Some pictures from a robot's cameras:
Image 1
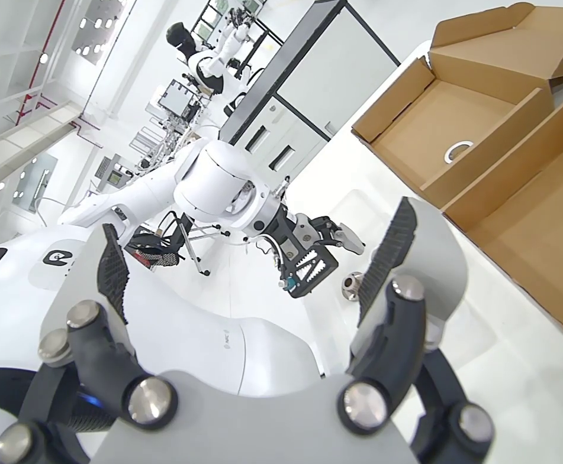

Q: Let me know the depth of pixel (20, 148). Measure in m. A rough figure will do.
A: 4.5 meters
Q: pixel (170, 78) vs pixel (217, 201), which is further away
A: pixel (170, 78)
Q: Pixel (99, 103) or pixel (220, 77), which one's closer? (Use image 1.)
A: pixel (220, 77)
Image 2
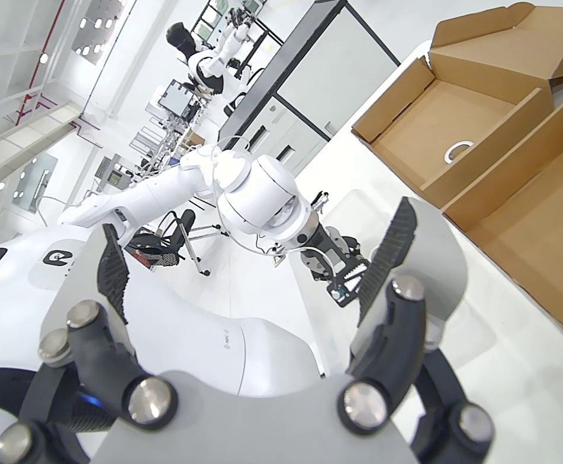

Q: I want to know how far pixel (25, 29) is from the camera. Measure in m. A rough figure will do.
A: 4.1 meters
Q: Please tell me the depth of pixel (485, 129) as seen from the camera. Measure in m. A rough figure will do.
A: 0.5 meters
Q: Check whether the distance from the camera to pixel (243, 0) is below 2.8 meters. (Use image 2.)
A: no
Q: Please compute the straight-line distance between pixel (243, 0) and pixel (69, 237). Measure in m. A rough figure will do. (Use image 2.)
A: 6.0 meters
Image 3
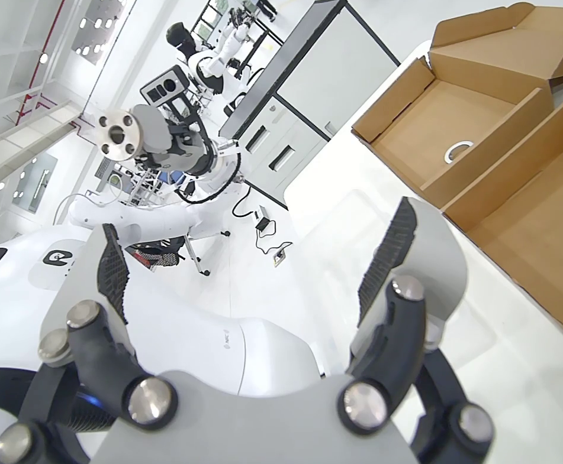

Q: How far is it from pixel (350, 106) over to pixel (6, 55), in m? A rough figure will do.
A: 6.3 meters
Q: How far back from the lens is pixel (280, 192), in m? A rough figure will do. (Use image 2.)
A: 0.4 meters
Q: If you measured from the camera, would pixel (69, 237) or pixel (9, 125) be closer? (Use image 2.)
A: pixel (69, 237)
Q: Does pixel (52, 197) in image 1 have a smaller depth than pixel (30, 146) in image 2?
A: no
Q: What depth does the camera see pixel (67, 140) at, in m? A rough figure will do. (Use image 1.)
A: 5.3 meters
